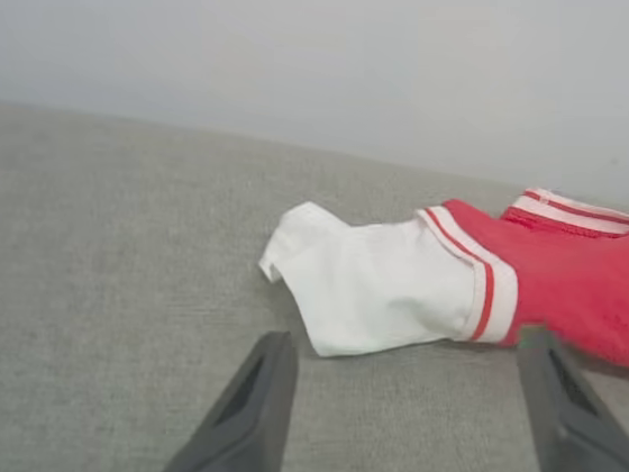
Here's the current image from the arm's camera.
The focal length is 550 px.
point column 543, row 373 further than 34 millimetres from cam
Yep
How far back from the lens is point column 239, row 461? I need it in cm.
~7.6 centimetres
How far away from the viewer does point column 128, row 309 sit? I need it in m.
~0.235 metres
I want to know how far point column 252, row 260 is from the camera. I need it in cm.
~26.8 centimetres
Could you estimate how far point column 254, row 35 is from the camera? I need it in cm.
~52.1 centimetres
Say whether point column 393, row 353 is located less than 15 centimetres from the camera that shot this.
Nope
